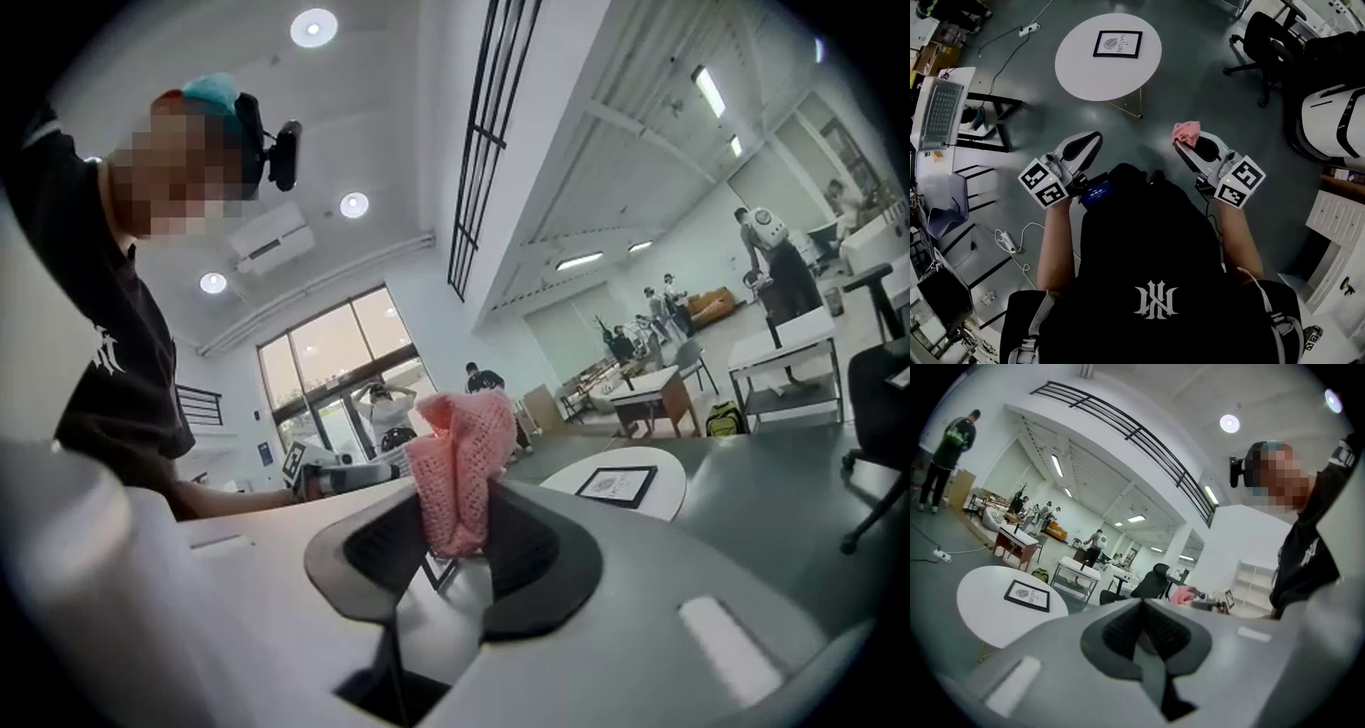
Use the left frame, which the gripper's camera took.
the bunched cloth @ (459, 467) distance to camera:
9.0 centimeters.
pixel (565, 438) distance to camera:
287.4 centimeters.
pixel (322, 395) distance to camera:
390.9 centimeters.
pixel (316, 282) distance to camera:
383.7 centimeters.
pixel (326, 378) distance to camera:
399.7 centimeters.
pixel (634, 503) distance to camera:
37.1 centimeters.
